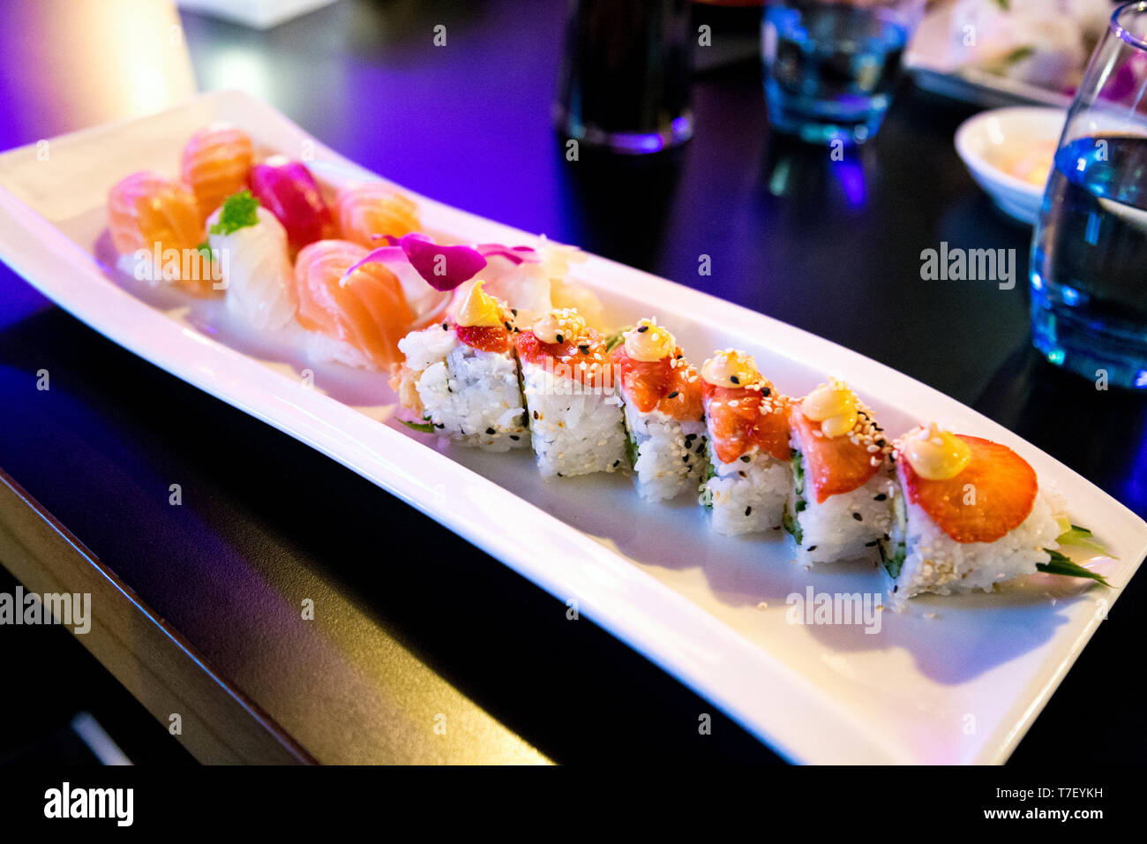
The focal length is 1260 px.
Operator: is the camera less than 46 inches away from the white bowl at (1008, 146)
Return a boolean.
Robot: true
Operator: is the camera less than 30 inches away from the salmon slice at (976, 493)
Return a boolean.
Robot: true
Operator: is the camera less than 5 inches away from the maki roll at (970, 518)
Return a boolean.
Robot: false
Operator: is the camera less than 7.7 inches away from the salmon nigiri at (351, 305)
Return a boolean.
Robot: false
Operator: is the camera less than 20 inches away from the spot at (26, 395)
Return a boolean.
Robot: true
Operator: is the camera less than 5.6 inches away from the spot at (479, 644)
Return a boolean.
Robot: false
